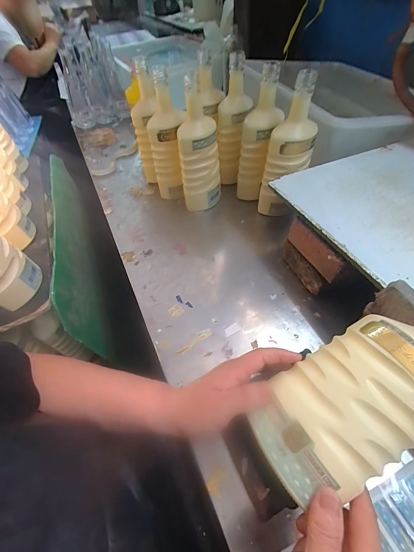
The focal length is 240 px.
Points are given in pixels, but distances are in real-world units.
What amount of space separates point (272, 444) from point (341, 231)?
11.56 inches

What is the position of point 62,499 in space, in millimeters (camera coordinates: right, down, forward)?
(-108, 167, 181)

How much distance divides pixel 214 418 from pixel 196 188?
458 millimetres

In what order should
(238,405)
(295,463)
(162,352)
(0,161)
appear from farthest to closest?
(0,161)
(162,352)
(238,405)
(295,463)

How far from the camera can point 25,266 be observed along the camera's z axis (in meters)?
0.43

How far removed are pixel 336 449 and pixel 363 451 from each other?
0.066ft

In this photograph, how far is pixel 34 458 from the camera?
0.19 meters

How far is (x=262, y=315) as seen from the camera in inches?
16.40

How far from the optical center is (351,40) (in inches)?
26.44

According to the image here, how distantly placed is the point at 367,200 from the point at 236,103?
0.33 m

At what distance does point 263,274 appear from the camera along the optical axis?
0.47 metres

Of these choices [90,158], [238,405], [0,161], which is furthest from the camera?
[90,158]

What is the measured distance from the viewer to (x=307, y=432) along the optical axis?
207mm

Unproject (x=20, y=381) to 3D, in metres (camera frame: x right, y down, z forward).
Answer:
(-0.200, 0.114, 0.260)

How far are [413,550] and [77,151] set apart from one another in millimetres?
1644

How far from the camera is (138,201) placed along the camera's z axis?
61.9cm

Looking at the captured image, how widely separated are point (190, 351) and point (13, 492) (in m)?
0.24

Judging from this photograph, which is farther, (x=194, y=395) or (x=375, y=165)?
(x=375, y=165)

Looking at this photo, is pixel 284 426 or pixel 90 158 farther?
pixel 90 158

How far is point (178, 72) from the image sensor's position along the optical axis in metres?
0.70

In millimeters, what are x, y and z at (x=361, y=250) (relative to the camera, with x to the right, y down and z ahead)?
(212, -35, 335)

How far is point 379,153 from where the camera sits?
0.49 meters

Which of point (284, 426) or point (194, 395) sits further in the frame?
point (194, 395)
